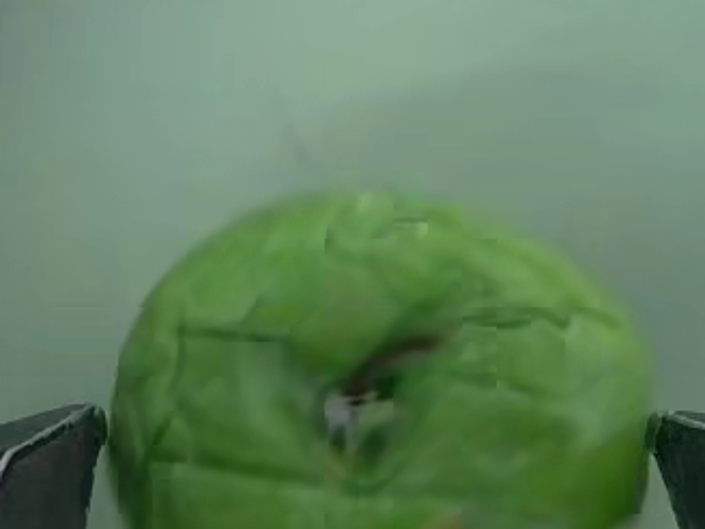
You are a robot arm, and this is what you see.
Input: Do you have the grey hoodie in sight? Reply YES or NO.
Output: NO
Input: Find an apple and give the pixel.
Output: (379, 441)
